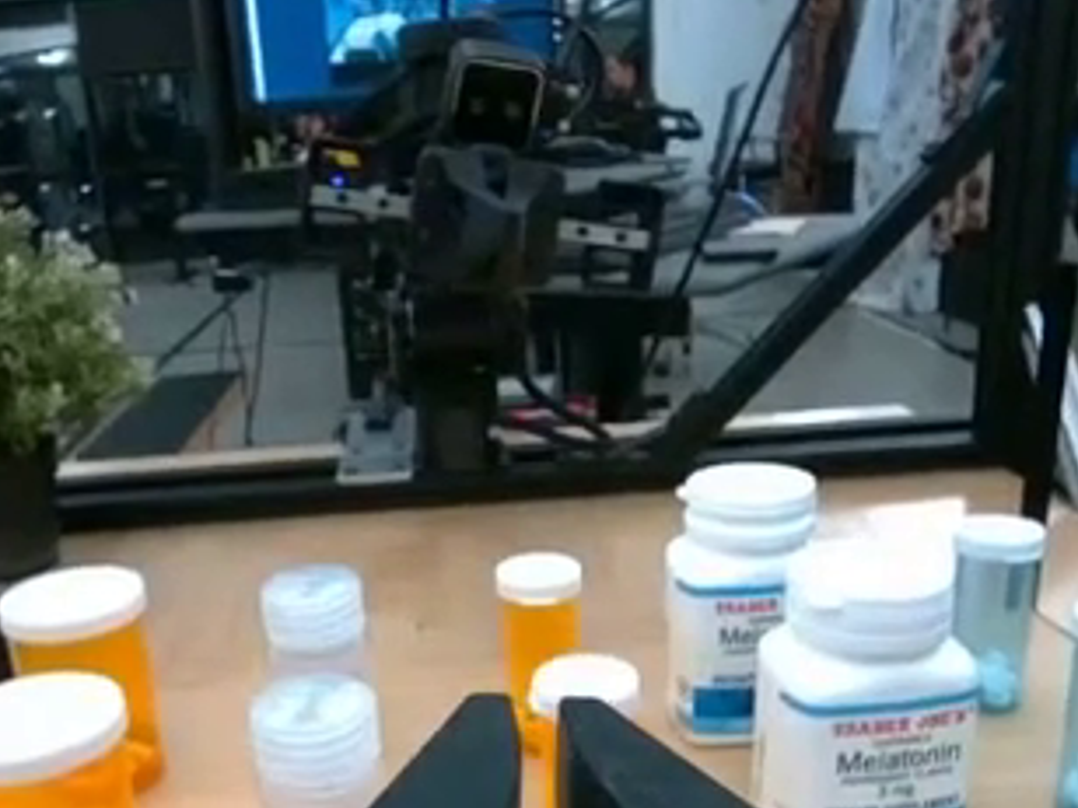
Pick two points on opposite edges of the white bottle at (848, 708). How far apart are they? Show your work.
Real span: about 5.1 cm
Opposite edges: (762, 705), (975, 714)
Span in the image = sqrt((975 - 762)^2 + (714 - 705)^2) = 213 px
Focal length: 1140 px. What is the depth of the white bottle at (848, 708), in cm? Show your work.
Distance = focal length * real span / span in the image = 1140 * 5.1 / 213 = 27.3 cm
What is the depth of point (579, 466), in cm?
76.0
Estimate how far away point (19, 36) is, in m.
4.394
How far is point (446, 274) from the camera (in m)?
0.549
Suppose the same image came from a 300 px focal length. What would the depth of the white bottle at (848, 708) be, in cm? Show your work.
Distance = focal length * real span / span in the image = 300 * 5.1 / 213 = 7.2 cm
